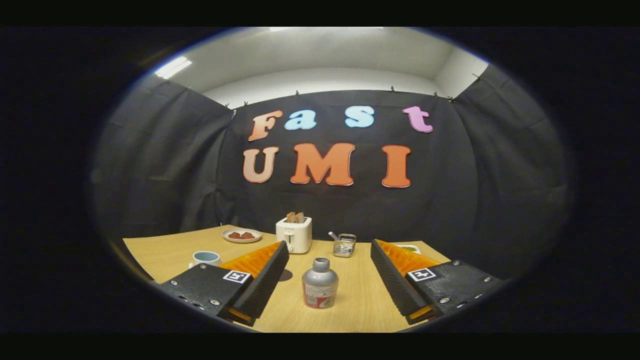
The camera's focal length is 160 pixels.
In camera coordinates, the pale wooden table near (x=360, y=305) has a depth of 0.292 m.
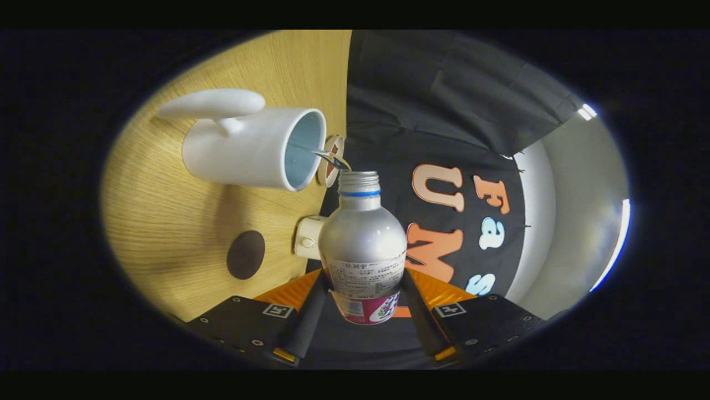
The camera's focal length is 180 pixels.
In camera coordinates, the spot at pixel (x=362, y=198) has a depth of 0.111 m.
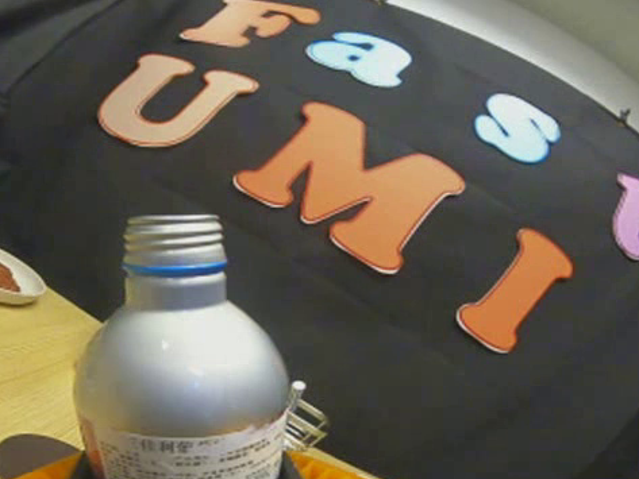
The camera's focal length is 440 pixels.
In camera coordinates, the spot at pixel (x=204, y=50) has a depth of 0.889 m.
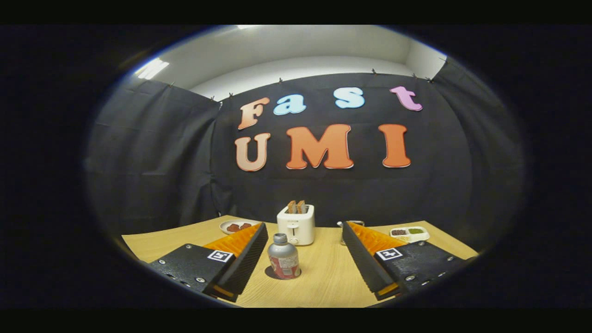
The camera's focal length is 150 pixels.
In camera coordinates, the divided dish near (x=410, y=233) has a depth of 0.479 m.
